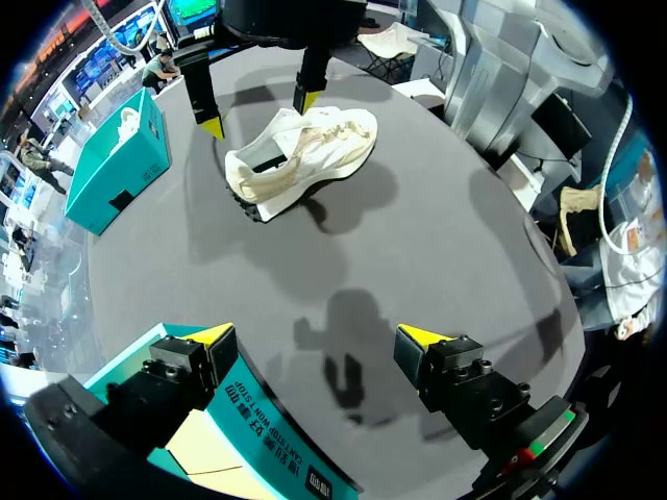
**Question:** Taking 20 cm as the threshold, is point (401, 274) beyond it from the camera? Answer in JSON.
**Answer:** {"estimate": true}

**Question:** When you look at this picture and think about how far things are from the camera, which would you say is nearer, point (395, 71) or point (504, 211)? Answer in JSON.
**Answer:** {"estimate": "point (504, 211)"}

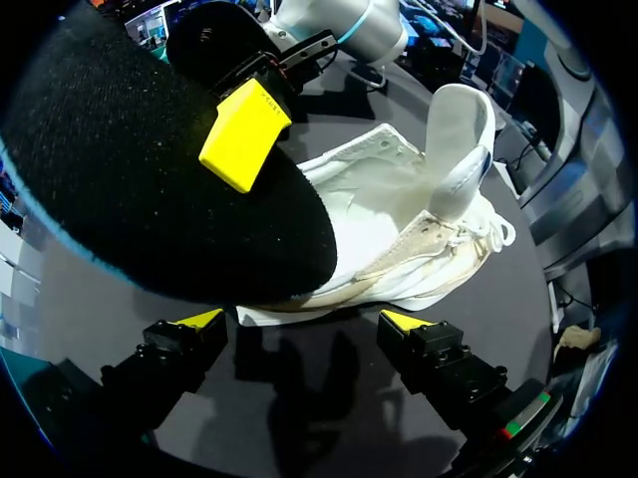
**Question:** Taking 10 cm as the threshold, is point (296, 129) beyond it from the camera? Answer in JSON.
**Answer:** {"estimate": true}

**Question:** When you look at this picture and think about how far things are from the camera, which would you say is nearer, point (461, 288) or the insole at (151, 179)? Answer in JSON.
**Answer:** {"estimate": "insole at (151, 179)"}

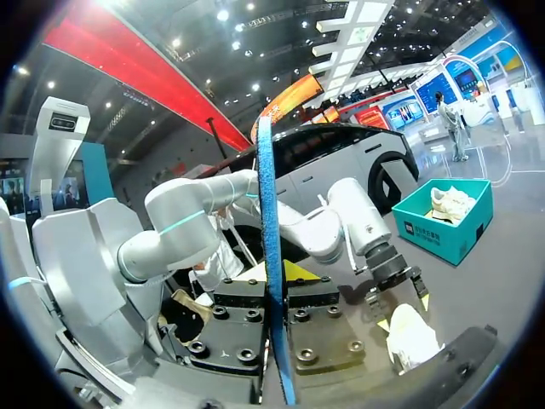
**Question:** Taking 1000 cm as the threshold, is point (135, 130) beyond it from the camera? Answer in JSON.
**Answer:** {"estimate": false}

**Question:** When you look at this picture and think about how far things are from the camera, which would you say is nearer, point (171, 200) or point (380, 181)? Answer in JSON.
**Answer:** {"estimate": "point (171, 200)"}

